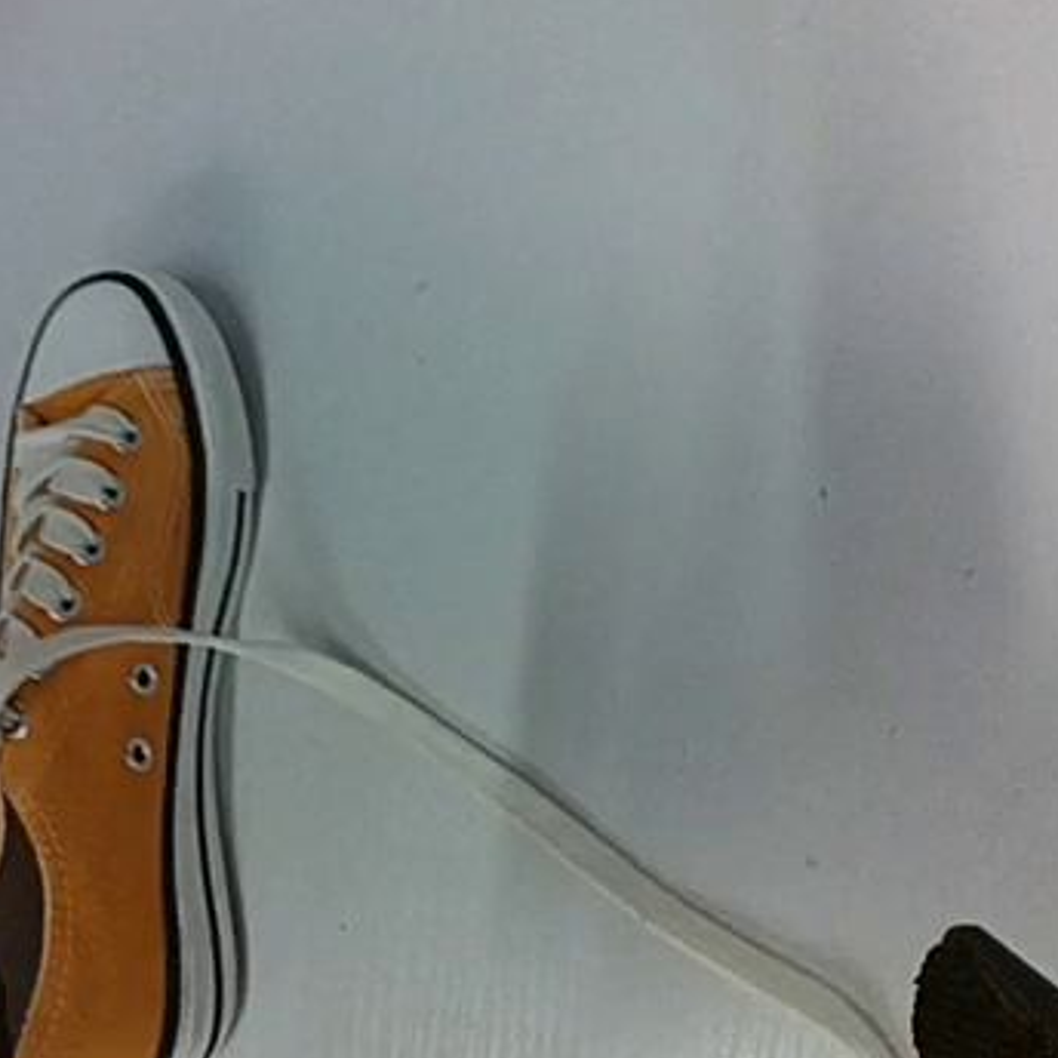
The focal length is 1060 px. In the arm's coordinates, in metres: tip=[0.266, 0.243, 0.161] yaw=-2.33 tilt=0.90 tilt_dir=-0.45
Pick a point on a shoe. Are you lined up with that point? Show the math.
Shoe: pixel (127, 515)
Where the gripper would land, going straight down: (715, 913)
Offset right in the image: about -0.140 m
Offset up in the image: about 0.103 m
Image right, in the arm's axes = (cos(yaw), sin(yaw)) = (cos(-2.33), sin(-2.33)) = (-0.688, -0.725)
Image up, in the arm's axes = (-sin(yaw), cos(yaw)) = (0.725, -0.688)
Move = offset right * image right + offset up * image up = -0.140 * (-0.688, -0.725) + 0.103 * (0.725, -0.688) = (0.171, 0.031) m
Goal = tip + move = (0.266, 0.243) + (0.171, 0.031) = (0.437, 0.274) m
Distance to move = sqrt(0.171^2 + 0.031^2) = 0.174 m
Lined up (within 0.02 m)? 0.174 >= 0.02, so no
